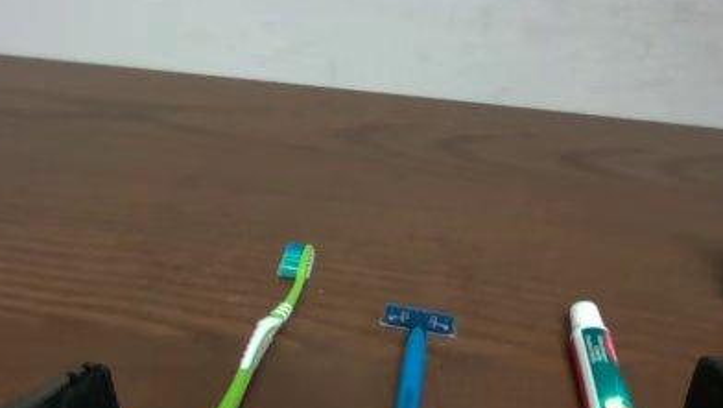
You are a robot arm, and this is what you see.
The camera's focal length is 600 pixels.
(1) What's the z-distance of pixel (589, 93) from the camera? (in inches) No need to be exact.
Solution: Somewhere near 24 inches.
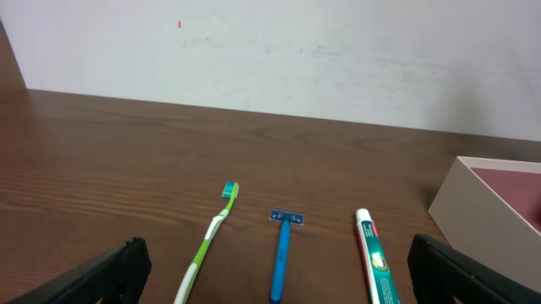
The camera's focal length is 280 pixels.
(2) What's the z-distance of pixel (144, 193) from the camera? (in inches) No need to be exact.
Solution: Somewhere near 14 inches.
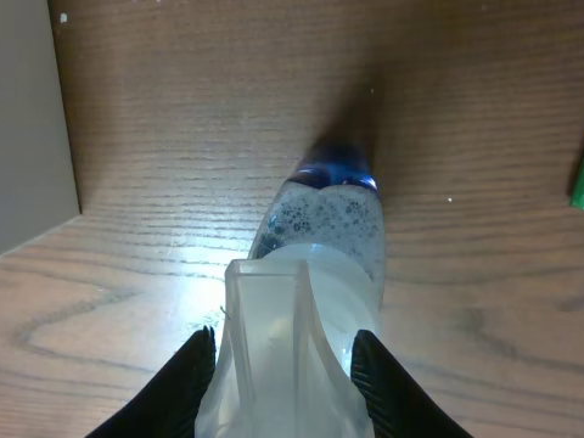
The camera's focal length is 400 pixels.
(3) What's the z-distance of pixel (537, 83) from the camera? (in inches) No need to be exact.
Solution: Somewhere near 8 inches.
